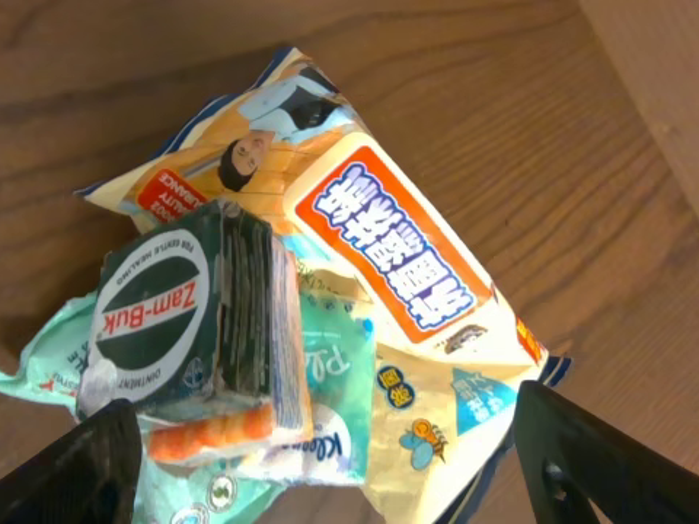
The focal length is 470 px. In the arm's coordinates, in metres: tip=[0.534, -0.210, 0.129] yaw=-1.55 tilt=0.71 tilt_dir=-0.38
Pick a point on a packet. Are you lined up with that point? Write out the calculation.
Packet: pixel (200, 494)
Going straight down, the gripper lands at: (266, 413)
Offset right in the picture ≈ -0.013 m
Offset up in the picture ≈ -0.034 m
Picture right, in the arm's axes = (cos(yaw), sin(yaw)) = (cos(-1.55), sin(-1.55)) = (0.021, -1.000)
Picture up, in the arm's axes = (-sin(yaw), cos(yaw)) = (1.000, 0.021)
Move = offset right * picture right + offset up * picture up = -0.013 * (0.021, -1.000) + (-0.034) * (1.000, 0.021) = (-0.034, 0.012) m
Target = tip + move = (0.534, -0.210) + (-0.034, 0.012) = (0.500, -0.198) m
Distance to move = sqrt((-0.034)^2 + 0.012^2) = 0.036 m
Lined up (within 0.02 m)? 0.036 >= 0.02, so no
